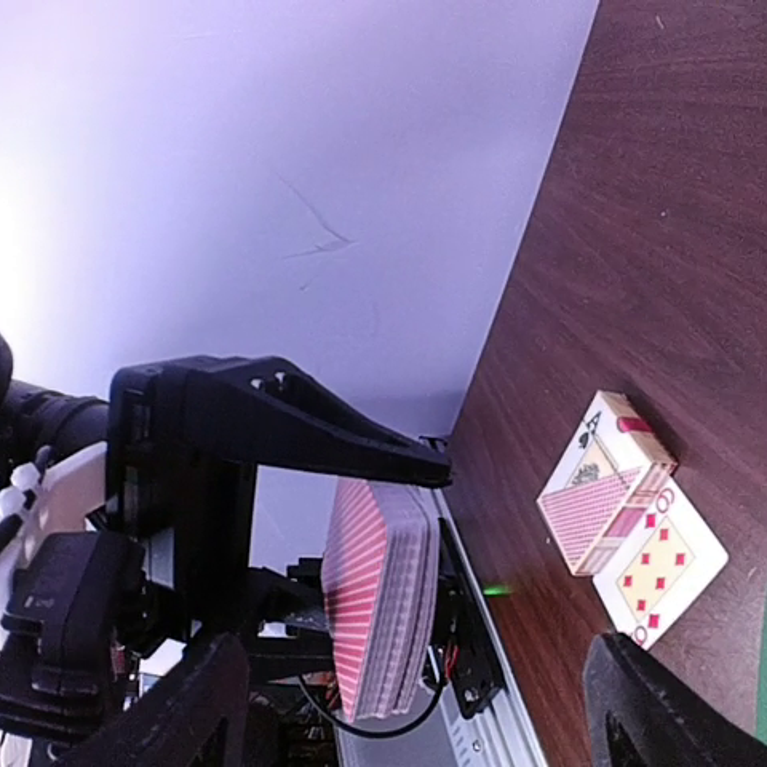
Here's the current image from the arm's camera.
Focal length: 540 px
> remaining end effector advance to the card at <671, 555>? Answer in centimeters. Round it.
Something like 13 centimeters.
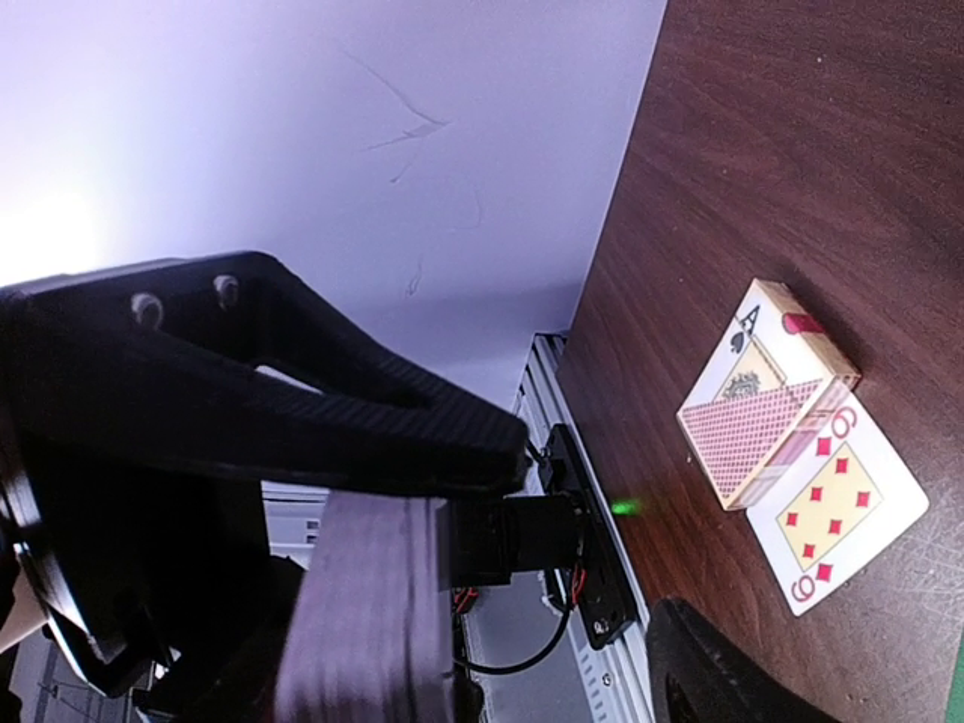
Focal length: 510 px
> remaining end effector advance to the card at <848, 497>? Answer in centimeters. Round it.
Something like 7 centimeters.
